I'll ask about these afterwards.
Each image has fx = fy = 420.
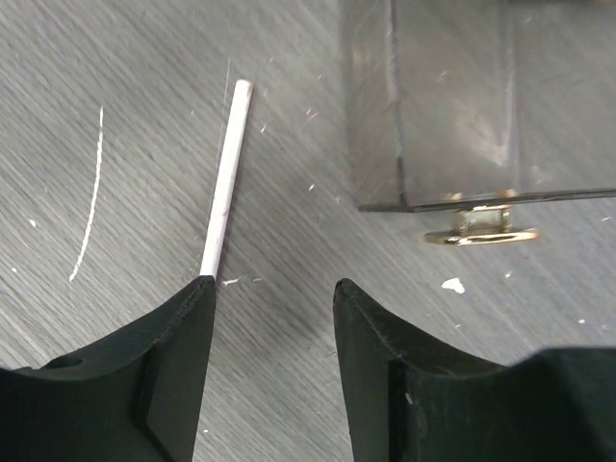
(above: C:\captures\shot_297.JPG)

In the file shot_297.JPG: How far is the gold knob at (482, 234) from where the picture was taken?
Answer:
about 0.162 m
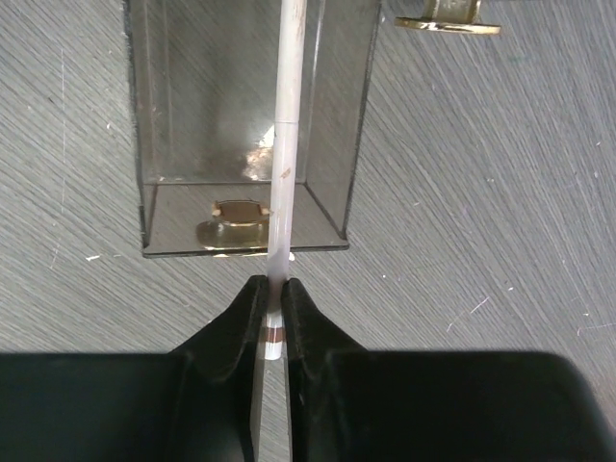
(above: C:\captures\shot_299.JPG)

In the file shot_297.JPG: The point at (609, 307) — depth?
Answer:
about 0.214 m
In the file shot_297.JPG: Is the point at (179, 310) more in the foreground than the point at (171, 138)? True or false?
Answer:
true
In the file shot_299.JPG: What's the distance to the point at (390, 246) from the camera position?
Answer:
about 0.261 m
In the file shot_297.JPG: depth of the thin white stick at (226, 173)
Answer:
about 0.186 m
